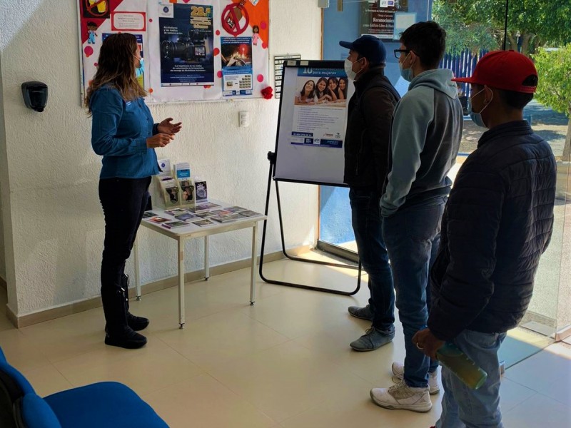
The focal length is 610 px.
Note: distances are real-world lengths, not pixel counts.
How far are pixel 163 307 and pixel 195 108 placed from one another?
4.40 ft

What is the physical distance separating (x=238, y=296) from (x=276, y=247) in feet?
2.69

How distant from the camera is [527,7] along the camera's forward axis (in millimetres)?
2857

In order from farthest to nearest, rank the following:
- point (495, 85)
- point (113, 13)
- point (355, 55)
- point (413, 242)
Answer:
point (113, 13), point (355, 55), point (413, 242), point (495, 85)

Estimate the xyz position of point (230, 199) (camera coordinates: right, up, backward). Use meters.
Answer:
(-0.40, 0.11, -4.48)

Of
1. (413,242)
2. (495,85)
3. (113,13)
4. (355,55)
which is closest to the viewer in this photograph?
(495,85)

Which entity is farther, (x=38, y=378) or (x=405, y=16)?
(x=405, y=16)

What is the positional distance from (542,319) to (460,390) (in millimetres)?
1659

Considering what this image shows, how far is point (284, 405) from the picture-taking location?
2.80 metres

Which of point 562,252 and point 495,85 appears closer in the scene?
point 495,85

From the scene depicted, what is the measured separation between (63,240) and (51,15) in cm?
130

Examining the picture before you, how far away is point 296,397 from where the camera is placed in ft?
9.41

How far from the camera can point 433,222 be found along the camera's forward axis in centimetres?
262

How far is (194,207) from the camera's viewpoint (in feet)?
13.1

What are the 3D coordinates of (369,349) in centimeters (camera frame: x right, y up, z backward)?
(46, -74, -333)

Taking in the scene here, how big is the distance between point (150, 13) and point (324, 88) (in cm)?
120

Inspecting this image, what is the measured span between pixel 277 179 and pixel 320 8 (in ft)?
4.83

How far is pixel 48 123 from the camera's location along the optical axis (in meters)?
3.52

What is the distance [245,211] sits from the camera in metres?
3.90

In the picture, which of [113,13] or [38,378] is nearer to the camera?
[38,378]

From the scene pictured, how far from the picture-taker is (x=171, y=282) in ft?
13.9

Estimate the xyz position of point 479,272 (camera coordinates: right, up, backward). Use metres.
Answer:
(0.52, -0.16, -1.65)

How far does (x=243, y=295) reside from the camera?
412 centimetres
